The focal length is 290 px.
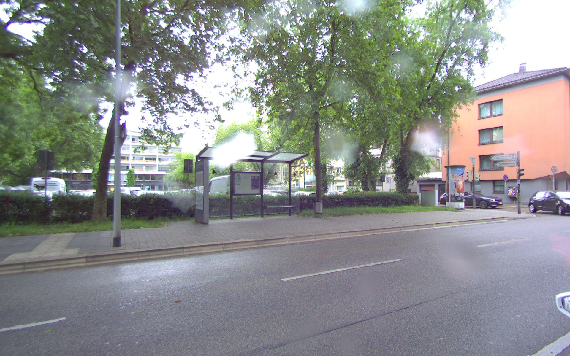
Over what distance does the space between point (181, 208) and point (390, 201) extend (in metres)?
14.0

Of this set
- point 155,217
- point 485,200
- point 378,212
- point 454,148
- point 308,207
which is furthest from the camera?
point 454,148

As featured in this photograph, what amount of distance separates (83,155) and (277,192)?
164ft

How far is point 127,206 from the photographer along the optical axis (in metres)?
12.5

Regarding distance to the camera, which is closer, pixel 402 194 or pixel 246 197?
pixel 246 197

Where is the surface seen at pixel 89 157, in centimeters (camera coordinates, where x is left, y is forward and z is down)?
(3431, 5071, -378)

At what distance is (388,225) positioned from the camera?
36.0ft

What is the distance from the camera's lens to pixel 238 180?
1310 cm

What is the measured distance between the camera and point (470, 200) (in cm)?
2339

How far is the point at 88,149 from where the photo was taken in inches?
1994

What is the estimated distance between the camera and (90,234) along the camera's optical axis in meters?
8.11

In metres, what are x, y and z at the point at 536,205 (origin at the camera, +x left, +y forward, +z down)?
(-16.89, 19.81, 1.62)

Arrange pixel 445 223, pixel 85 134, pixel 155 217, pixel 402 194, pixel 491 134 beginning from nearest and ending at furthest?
pixel 155 217 → pixel 445 223 → pixel 402 194 → pixel 491 134 → pixel 85 134

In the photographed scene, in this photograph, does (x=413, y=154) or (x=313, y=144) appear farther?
(x=413, y=154)

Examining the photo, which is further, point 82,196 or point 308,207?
point 308,207

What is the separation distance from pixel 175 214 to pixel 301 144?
774cm

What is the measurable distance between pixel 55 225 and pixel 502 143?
37.0 meters

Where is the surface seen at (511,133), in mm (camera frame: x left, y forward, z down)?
(-22920, 29819, -4535)

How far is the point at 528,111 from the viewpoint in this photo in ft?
94.1

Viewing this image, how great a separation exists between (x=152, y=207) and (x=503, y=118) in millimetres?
34267

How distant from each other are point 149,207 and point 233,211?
389cm

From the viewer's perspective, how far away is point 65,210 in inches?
437

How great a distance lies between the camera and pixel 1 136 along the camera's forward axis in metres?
19.5
